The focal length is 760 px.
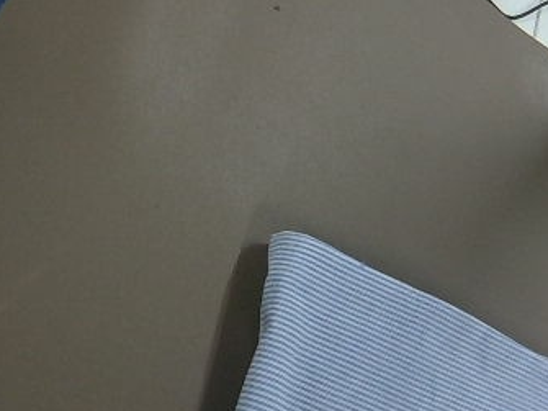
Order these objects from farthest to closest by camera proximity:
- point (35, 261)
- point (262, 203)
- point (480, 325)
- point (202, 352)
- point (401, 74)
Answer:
point (401, 74) → point (480, 325) → point (262, 203) → point (202, 352) → point (35, 261)

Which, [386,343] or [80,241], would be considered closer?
[80,241]

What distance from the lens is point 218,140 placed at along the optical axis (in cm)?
35.9

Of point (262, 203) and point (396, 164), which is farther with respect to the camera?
point (396, 164)

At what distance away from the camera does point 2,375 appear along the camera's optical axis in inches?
10.98

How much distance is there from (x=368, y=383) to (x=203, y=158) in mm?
134

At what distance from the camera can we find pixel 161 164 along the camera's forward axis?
338 millimetres

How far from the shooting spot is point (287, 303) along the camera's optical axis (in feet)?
1.14

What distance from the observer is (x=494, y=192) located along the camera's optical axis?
46.7cm

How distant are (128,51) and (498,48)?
0.27 meters

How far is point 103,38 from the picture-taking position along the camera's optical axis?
1.093ft

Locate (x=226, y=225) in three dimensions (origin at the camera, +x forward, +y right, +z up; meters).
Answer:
(0.353, -0.022, -0.009)

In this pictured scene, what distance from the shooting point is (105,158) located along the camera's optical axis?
322mm

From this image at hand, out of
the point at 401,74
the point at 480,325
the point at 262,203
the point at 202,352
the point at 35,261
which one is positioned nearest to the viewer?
the point at 35,261

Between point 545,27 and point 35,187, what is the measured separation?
0.58m

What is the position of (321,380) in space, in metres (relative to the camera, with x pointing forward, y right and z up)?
(0.359, 0.021, -0.080)

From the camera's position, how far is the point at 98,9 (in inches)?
13.19

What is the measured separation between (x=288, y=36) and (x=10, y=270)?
193mm

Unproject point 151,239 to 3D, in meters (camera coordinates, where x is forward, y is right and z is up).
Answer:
(0.327, -0.053, -0.015)

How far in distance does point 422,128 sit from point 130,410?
234 mm

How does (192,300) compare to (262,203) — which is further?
(262,203)

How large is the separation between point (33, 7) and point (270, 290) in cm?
16.3

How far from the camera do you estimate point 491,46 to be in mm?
498
